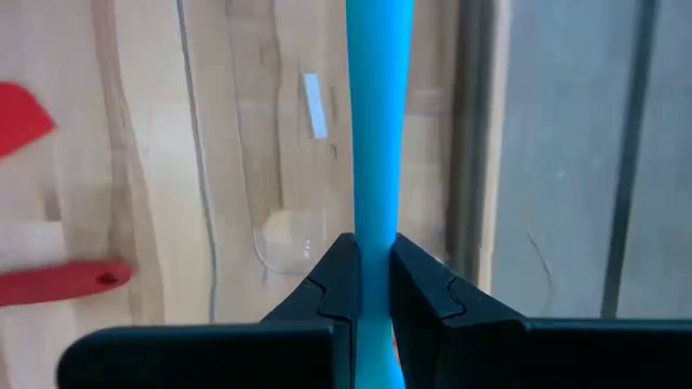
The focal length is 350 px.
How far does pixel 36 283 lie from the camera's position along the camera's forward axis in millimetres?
224

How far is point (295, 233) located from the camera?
0.26 metres

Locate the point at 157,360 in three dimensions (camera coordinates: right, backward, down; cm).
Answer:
(-1.8, -3.4, 1.6)

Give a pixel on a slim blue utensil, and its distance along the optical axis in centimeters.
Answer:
(377,119), 8.3 centimeters

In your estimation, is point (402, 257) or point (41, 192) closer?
point (402, 257)

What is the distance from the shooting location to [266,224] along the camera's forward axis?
255mm

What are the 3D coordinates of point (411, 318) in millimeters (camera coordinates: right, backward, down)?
(15, -80, 28)

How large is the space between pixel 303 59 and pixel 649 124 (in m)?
1.04

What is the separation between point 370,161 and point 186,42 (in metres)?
0.20

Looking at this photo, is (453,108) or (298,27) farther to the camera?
(453,108)

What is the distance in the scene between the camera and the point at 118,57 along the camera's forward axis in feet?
0.73

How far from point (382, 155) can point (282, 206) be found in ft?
0.59

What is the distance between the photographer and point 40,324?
23.8cm

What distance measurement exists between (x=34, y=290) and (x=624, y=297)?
1.21 metres

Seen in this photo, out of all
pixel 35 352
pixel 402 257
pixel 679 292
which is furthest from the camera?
pixel 679 292

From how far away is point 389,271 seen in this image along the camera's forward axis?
97mm

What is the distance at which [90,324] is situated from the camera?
0.24 m

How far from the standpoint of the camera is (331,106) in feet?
0.82
